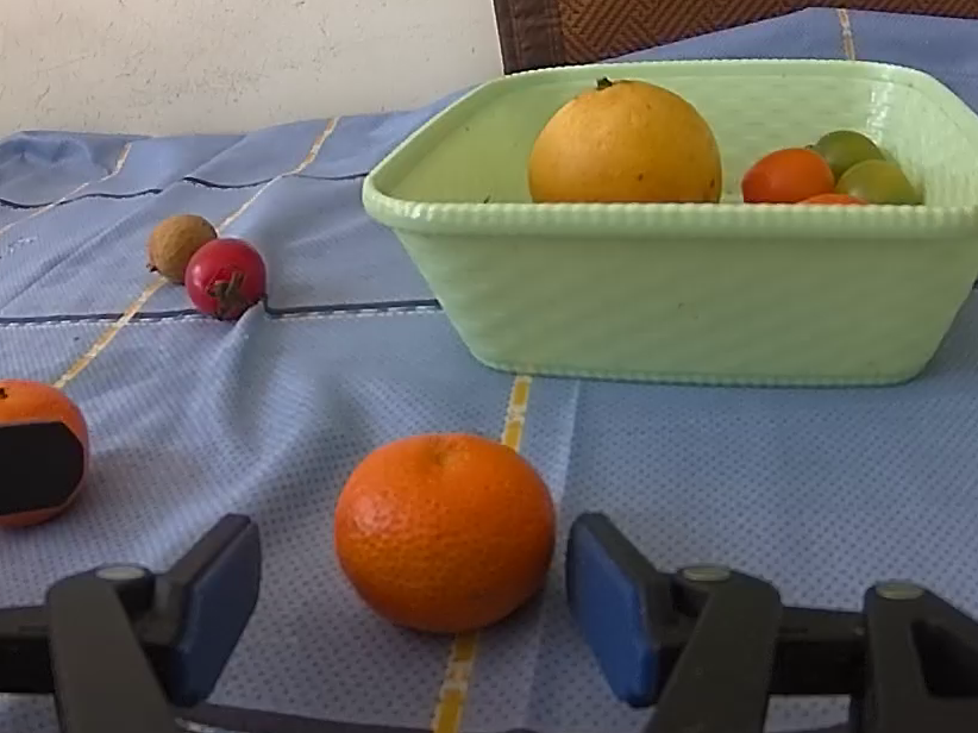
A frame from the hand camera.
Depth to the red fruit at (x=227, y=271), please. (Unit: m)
Somewhere near 0.292 m.

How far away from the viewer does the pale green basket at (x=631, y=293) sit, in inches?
Somewhere near 8.0 in.

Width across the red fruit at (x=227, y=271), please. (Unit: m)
Around 0.027 m across.

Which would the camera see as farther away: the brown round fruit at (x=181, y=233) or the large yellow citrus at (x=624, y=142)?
I'd go with the brown round fruit.

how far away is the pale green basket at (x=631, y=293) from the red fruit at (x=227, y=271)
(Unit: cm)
It's about 14.3 cm.

